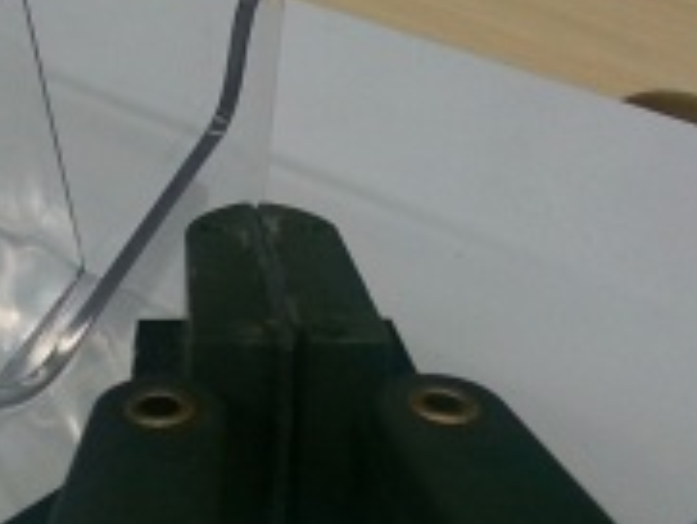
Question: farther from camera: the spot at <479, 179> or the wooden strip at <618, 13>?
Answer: The wooden strip at <618, 13>.

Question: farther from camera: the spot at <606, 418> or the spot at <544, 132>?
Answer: The spot at <544, 132>.

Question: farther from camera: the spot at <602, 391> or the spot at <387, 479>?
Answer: The spot at <602, 391>.

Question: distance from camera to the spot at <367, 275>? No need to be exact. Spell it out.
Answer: Nineteen centimetres.

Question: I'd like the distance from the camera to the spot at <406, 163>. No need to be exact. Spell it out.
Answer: Twenty-one centimetres.

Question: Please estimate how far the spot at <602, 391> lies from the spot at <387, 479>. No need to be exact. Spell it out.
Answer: Twelve centimetres.

